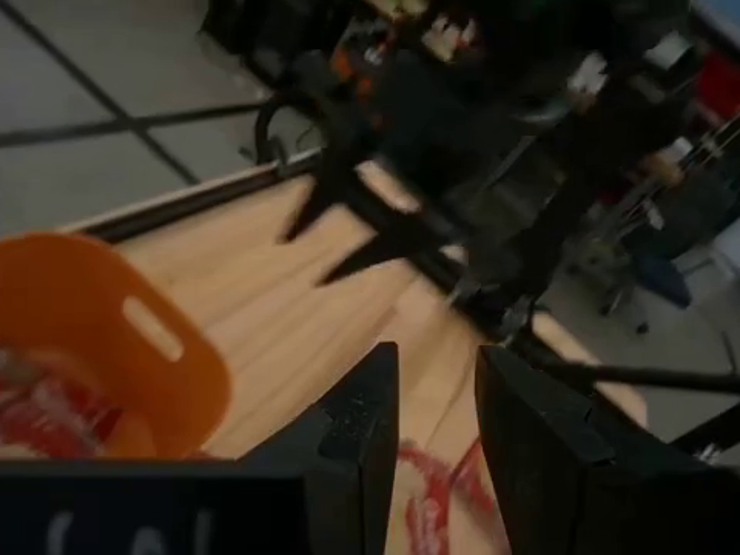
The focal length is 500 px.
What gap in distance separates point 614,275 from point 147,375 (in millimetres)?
3548

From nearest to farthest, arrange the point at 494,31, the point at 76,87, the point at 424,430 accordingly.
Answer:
1. the point at 494,31
2. the point at 424,430
3. the point at 76,87

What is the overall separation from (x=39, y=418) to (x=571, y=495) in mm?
396

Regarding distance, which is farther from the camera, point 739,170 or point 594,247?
point 739,170

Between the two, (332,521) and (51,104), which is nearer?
(332,521)

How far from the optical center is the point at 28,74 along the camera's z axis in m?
1.937

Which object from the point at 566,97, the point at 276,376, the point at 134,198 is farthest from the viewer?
the point at 134,198

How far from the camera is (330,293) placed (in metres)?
0.650

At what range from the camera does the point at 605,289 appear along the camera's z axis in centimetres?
346.2

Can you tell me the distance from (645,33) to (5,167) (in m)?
1.856

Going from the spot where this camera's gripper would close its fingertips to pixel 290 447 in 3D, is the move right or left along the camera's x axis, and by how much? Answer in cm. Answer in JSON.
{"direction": "left", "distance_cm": 2.6}

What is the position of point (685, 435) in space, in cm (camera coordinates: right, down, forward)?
(47.8, 24.0, 72.2)

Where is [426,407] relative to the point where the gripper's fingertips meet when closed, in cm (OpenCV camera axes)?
(5.3, 13.8, 49.3)

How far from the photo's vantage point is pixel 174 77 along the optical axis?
246.8cm

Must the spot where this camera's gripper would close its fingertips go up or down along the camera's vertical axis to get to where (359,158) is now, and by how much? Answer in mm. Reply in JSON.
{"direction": "up", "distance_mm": 90}

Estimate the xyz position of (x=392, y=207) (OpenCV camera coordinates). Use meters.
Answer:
(0.040, -0.122, 0.869)

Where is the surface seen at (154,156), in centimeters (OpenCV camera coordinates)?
(-83.8, -47.3, 199.8)

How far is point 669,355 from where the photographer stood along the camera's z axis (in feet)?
11.070

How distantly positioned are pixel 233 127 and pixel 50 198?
1.033 meters

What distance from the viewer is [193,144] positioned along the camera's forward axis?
218.9 centimetres

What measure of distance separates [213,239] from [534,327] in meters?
0.543

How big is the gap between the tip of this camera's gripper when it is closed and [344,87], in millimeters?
235

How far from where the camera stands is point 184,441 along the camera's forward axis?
36.8 centimetres

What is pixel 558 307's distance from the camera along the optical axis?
297.3 cm

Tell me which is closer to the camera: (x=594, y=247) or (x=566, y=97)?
(x=566, y=97)

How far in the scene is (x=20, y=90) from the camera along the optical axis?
1860 mm

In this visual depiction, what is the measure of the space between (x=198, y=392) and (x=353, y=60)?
271.8 cm
